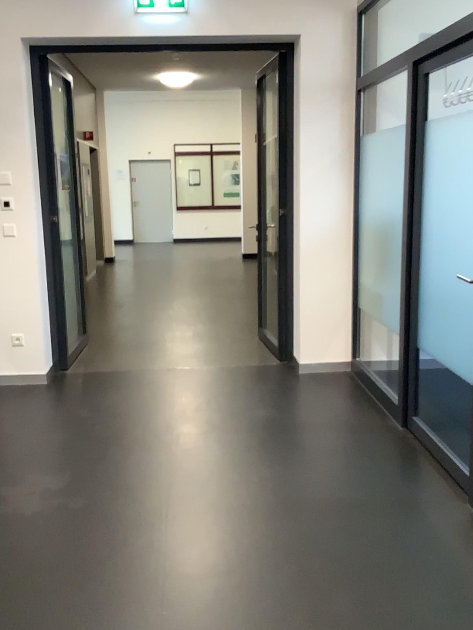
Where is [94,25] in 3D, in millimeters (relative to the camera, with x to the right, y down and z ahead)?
(-968, -1976, 4348)

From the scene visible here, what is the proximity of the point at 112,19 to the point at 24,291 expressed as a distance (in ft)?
6.49

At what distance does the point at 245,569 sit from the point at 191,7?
3.63 meters

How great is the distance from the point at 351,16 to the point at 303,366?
101 inches

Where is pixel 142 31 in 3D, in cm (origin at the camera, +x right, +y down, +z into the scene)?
(-64, -194, 437)

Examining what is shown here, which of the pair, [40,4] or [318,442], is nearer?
[318,442]

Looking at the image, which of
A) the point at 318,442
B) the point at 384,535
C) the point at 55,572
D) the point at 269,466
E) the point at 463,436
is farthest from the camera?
the point at 318,442

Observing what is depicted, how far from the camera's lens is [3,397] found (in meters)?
4.48

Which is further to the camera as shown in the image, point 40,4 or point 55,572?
point 40,4

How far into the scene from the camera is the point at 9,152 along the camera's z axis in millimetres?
4458

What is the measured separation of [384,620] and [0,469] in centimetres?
208

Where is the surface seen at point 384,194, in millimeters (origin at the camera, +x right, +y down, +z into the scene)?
(1053, -855, 4604)

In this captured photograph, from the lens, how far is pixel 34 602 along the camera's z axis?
2.31 metres

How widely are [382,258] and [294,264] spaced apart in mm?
645

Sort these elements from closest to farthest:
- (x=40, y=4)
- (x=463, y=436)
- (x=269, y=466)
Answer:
1. (x=463, y=436)
2. (x=269, y=466)
3. (x=40, y=4)

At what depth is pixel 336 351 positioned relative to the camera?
4962 millimetres

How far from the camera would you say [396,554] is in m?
2.57

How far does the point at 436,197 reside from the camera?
3.51 m

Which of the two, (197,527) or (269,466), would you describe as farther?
(269,466)

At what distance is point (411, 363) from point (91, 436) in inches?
74.4

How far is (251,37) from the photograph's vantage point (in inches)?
176

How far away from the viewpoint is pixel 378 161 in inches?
182

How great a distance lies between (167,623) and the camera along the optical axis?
2198 mm
